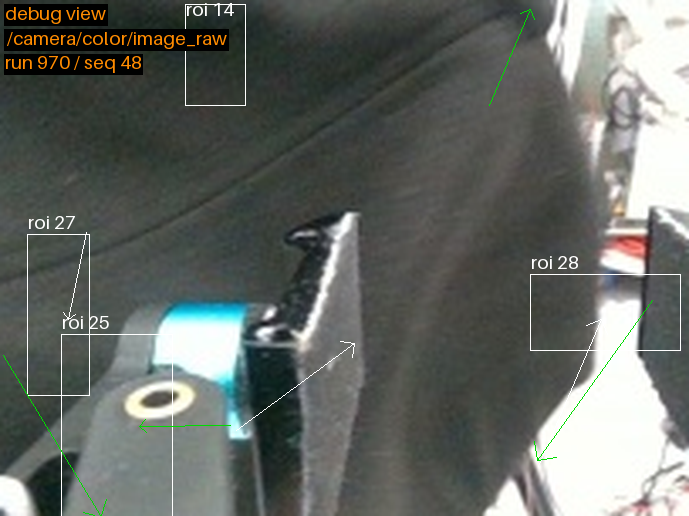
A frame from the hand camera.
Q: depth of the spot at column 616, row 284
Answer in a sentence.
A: It's 2.78m away.
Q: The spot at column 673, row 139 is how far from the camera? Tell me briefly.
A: About 2.78m from the camera.
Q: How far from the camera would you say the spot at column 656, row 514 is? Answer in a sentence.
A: It's 1.53m away.
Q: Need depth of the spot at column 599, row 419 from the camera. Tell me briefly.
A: Somewhere near 1.91m.
